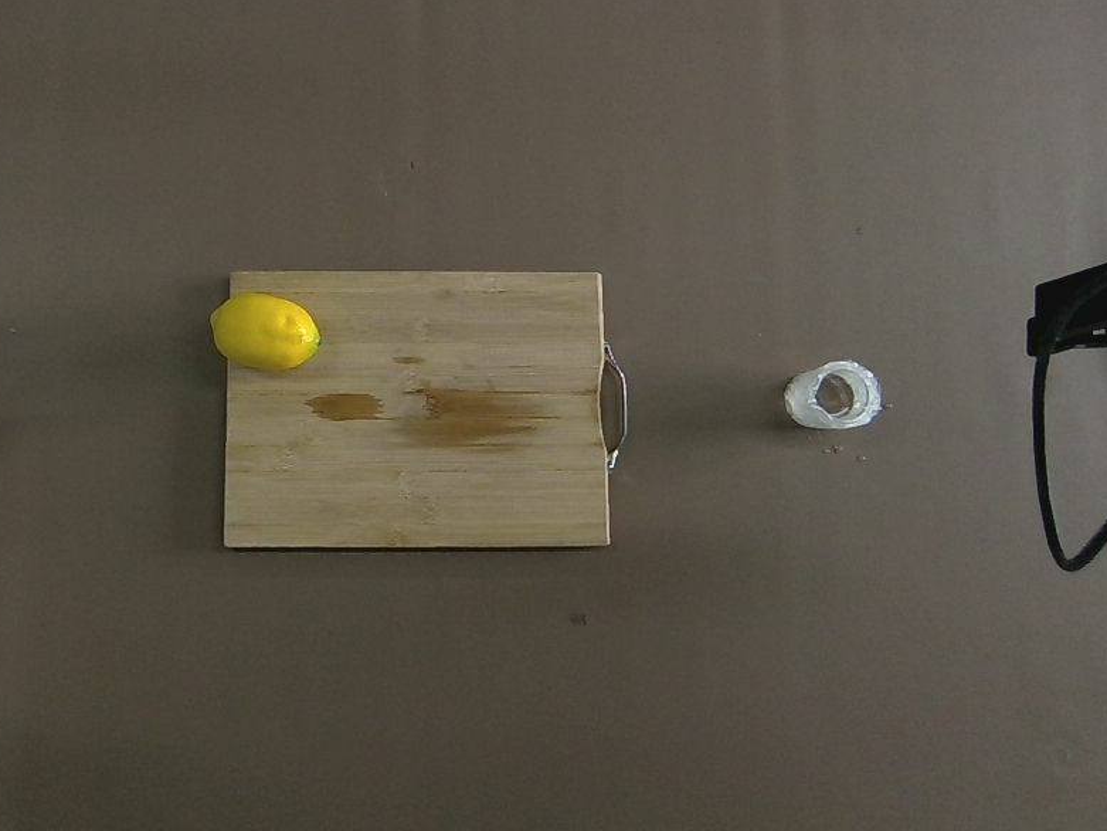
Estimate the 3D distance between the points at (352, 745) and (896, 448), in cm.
54.8
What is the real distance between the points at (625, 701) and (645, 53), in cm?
59.4
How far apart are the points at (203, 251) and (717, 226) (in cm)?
47.5
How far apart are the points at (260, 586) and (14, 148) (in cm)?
45.9
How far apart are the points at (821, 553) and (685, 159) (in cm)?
37.6
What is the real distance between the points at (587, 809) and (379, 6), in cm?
74.6
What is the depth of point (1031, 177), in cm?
90.5
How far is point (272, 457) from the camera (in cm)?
85.1
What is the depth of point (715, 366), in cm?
88.3
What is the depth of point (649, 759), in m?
0.83
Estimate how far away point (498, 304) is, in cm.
86.9
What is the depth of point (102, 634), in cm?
84.6
